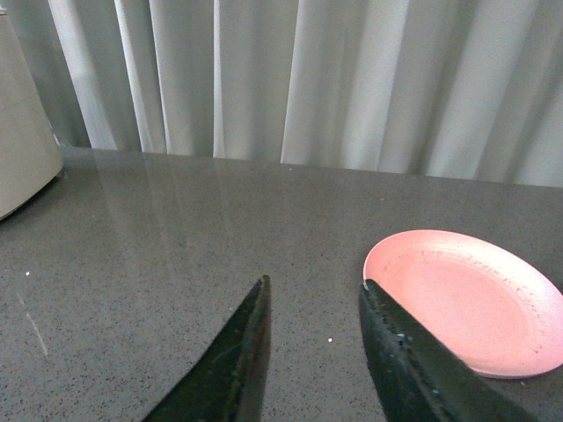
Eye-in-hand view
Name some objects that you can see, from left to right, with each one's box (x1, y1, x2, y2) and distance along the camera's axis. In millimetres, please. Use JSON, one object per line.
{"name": "gray curtain", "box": [0, 0, 563, 186], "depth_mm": 622}
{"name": "pink plate", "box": [363, 230, 563, 378], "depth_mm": 398}

